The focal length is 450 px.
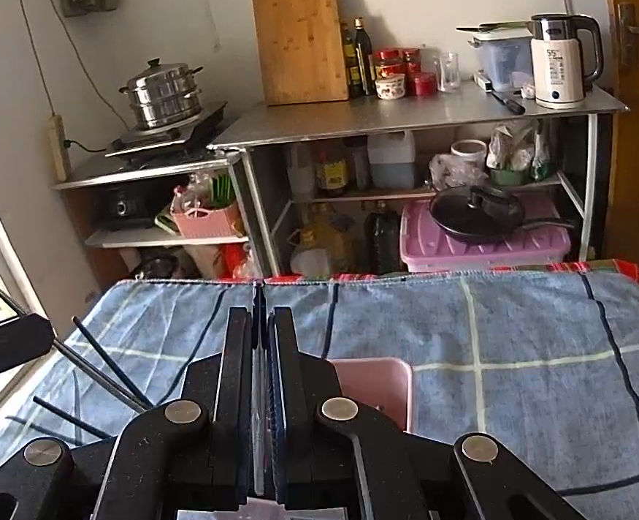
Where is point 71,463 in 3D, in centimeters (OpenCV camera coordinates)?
(-4.2, 3.8, 6.6)

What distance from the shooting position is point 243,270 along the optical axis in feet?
5.364

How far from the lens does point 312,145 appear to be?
154.5cm

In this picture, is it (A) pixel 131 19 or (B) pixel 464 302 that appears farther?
(A) pixel 131 19

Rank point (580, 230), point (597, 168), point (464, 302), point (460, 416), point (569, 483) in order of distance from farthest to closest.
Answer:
point (580, 230) > point (597, 168) > point (464, 302) > point (460, 416) > point (569, 483)

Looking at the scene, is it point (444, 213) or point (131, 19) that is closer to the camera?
point (444, 213)

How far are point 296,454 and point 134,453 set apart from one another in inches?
1.10

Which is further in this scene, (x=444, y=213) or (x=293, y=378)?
(x=444, y=213)

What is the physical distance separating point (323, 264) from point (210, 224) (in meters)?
0.450

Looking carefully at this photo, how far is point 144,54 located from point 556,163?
163.3 centimetres

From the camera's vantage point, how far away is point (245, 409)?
8.5cm

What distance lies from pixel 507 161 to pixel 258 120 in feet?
2.803

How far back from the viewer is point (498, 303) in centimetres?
51.3

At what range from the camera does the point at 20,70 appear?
1186 mm

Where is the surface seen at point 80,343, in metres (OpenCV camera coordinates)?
(-0.337, 0.128, 0.574)

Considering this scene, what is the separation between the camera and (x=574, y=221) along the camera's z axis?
1.261 m

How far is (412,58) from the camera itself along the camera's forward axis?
1.401m

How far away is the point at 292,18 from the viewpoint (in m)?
1.383

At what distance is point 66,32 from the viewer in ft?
4.425

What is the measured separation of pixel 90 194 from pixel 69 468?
5.632ft

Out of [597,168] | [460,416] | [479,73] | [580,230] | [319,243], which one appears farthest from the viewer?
[319,243]

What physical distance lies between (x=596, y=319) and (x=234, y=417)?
501mm

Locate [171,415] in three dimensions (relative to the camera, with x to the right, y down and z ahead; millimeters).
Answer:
(-26, 29, 77)
